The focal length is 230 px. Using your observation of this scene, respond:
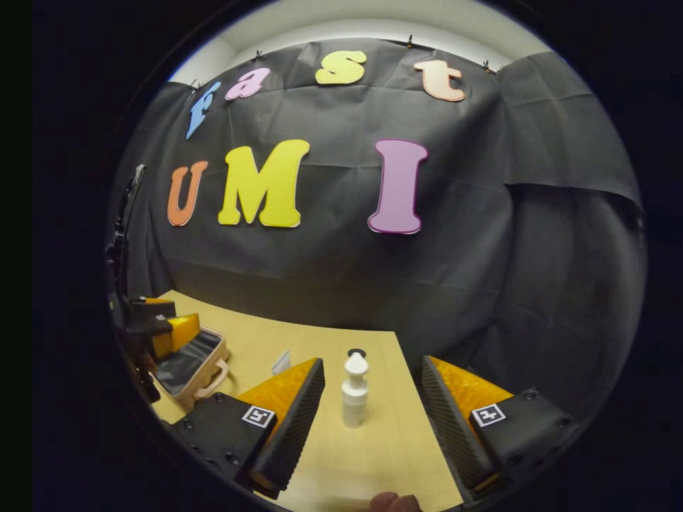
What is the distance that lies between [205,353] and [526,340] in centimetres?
104.7

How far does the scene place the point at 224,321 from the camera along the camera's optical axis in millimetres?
744

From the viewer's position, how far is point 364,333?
0.762m

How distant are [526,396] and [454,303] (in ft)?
2.547

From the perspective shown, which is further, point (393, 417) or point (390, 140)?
point (390, 140)

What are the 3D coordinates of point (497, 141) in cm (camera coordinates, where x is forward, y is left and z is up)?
(70.4, -61.6, 56.5)

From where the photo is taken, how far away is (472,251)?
73.7 centimetres

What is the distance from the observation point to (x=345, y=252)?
72.7 cm

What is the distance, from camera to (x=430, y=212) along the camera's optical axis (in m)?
0.703

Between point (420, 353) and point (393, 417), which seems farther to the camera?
point (420, 353)

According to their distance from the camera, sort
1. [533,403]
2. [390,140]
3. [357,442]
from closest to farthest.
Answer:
[533,403]
[357,442]
[390,140]

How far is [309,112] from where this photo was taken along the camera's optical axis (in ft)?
2.314

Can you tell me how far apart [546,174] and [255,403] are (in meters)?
0.997

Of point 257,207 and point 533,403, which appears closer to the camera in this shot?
point 533,403

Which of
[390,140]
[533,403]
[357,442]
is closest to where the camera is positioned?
[533,403]

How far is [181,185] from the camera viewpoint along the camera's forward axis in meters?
0.800

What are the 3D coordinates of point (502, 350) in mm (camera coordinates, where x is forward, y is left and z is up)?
(703, -640, -418)

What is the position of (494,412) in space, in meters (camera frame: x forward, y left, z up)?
(0.053, -0.055, -0.064)

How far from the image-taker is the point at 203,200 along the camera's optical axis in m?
0.792

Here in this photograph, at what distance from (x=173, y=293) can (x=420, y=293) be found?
107.9 centimetres

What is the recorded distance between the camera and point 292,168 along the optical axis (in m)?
0.718

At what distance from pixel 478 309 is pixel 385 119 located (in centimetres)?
86.9

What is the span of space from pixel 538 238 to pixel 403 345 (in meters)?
0.690
